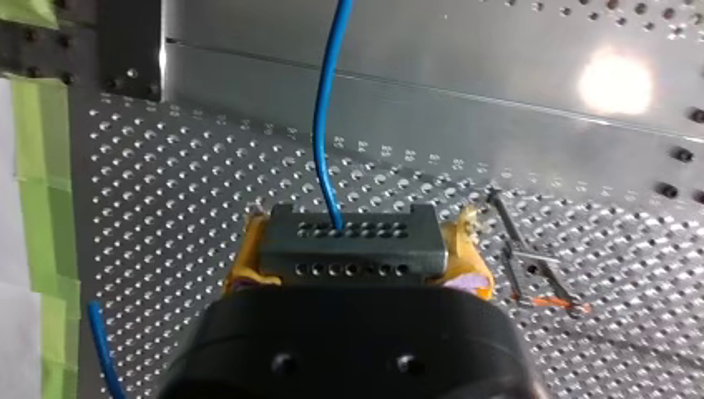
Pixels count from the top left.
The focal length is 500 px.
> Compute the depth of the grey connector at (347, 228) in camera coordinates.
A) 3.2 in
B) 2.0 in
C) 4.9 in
C
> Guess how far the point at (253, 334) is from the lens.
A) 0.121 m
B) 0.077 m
B
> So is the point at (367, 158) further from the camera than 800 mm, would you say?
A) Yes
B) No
B
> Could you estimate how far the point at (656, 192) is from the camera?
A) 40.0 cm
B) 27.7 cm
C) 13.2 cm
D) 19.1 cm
A
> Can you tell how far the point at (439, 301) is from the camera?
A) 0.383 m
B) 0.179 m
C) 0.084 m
C
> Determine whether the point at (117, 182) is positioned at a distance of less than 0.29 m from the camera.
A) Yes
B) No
B
